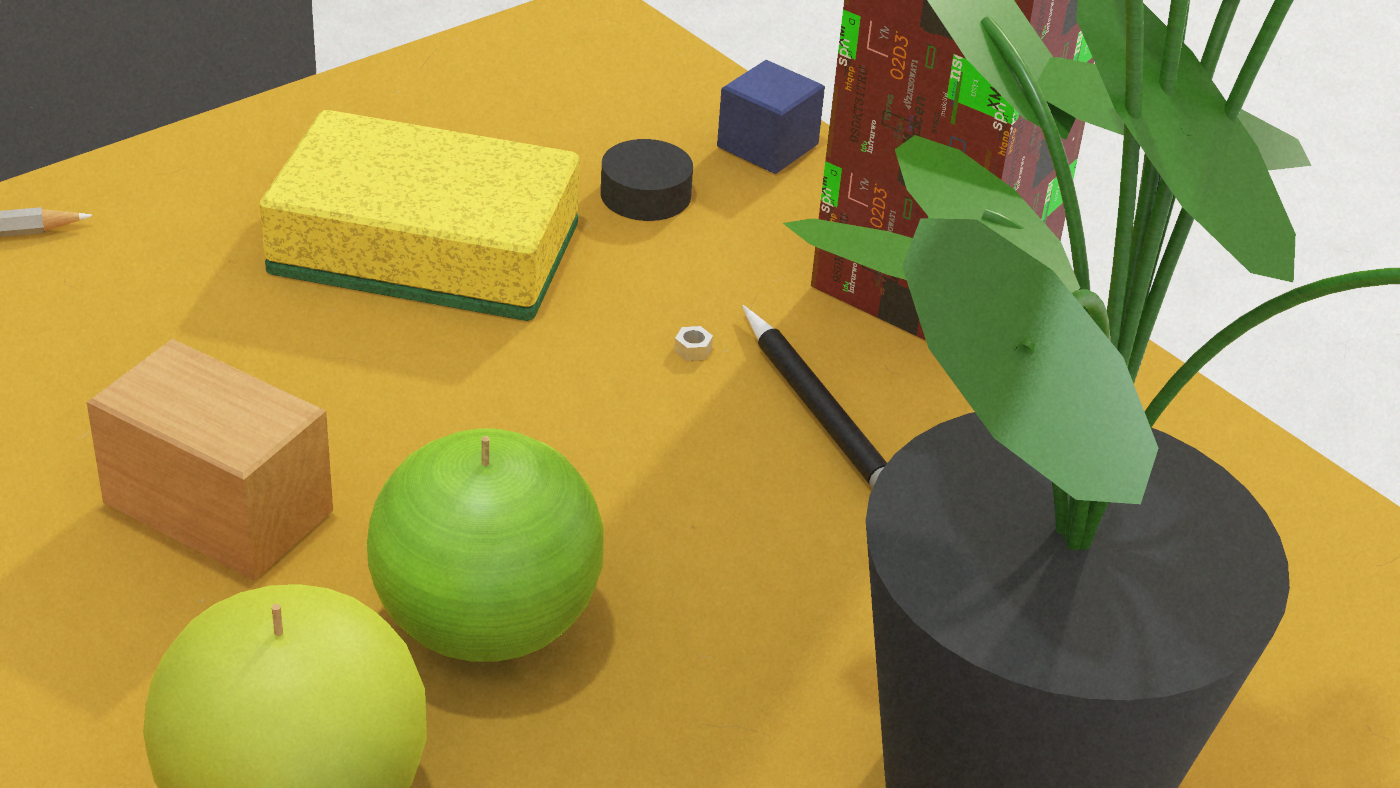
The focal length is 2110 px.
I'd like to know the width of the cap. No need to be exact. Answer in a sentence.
Measured across, the cap comes to 4 cm.

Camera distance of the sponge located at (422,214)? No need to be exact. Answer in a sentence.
In camera coordinates, the sponge located at (422,214) has a depth of 81 cm.

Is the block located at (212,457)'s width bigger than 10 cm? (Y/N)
N

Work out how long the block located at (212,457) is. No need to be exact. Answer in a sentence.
In real life, the block located at (212,457) is about 9 cm long.

